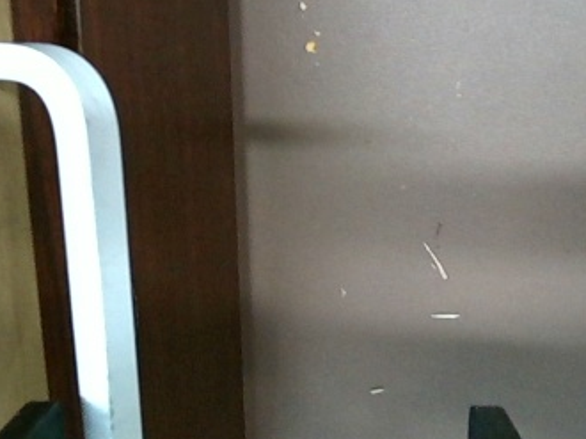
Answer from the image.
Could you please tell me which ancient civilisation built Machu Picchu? Machu Picchu was built by the Inca civilisation.
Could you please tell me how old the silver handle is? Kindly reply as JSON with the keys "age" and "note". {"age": null, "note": "The photo can't show how old the handle is."}
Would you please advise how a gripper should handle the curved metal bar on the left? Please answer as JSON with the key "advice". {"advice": "Close the fingers around the straight part of the bar, grip it firmly, and move it slowly and smoothly without twisting."}
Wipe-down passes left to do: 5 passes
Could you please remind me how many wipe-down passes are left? 5 passes
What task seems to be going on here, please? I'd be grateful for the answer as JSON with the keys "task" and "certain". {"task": "possibly opening or closing something by its silver handle", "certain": false}
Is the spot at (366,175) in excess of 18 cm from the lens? Yes
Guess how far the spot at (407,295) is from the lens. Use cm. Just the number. 29.1
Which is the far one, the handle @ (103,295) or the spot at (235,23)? spot at (235,23)
